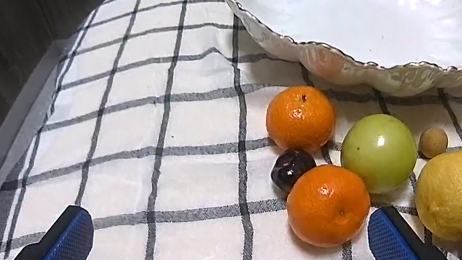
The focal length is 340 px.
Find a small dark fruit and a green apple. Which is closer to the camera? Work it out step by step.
Small dark fruit: pixel (293, 162), depth ~ 20.1 cm
Green apple: pixel (377, 150), depth ~ 17.9 cm
Depths: 17.9 < 20.1
Answer: green apple
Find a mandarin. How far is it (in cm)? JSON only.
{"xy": [329, 201], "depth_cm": 16.2}
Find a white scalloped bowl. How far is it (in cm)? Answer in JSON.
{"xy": [377, 7], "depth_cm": 33.0}
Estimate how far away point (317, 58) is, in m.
0.209
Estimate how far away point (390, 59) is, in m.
0.273
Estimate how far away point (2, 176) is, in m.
0.834
